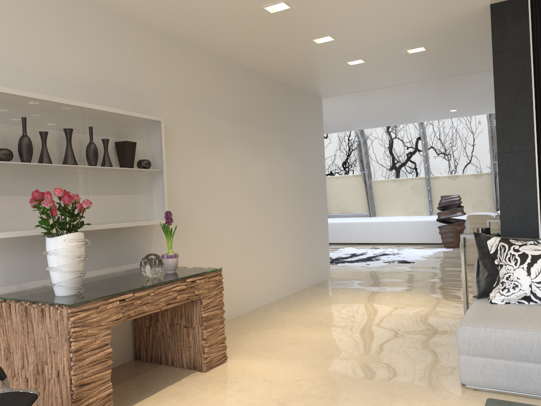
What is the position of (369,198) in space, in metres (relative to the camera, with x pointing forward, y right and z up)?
(12.66, 2.68, 0.12)

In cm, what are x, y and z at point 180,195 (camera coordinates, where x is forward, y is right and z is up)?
(450, -86, 7)

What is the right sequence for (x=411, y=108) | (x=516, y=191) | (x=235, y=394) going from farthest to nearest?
(x=411, y=108) → (x=516, y=191) → (x=235, y=394)

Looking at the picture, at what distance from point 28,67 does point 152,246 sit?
5.66 ft

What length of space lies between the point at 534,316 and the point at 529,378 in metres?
0.39

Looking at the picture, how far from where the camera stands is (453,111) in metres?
9.39

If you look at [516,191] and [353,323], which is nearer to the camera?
[516,191]

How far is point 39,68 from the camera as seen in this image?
10.7ft

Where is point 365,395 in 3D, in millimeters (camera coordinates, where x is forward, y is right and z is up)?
(2973, 605, -1222)

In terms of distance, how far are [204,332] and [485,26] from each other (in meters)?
3.95

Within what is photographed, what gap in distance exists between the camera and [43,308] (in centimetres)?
266

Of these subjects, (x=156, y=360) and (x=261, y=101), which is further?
(x=261, y=101)

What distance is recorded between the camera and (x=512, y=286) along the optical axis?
10.8ft

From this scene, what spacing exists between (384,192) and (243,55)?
8243mm

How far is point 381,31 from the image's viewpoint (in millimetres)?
4676

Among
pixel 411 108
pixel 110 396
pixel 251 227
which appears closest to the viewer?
pixel 110 396

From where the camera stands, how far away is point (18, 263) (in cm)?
309

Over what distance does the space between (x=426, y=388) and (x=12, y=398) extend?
2382 mm

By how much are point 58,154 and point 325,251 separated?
497 centimetres

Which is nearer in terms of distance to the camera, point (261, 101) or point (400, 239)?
point (261, 101)

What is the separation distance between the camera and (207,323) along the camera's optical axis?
354 centimetres

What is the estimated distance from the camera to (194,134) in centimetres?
472

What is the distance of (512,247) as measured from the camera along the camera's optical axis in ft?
11.3
